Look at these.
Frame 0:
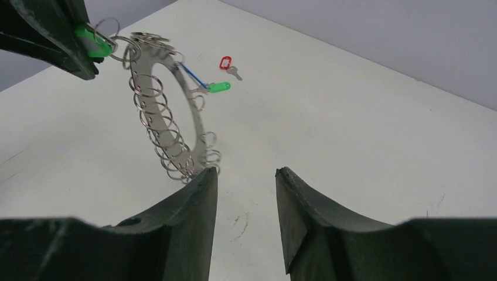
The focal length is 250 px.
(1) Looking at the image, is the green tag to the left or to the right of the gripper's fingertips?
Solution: Left.
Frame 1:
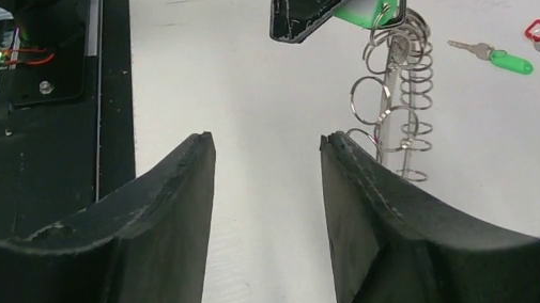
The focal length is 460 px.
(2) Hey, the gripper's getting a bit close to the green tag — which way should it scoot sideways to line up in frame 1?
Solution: Right.
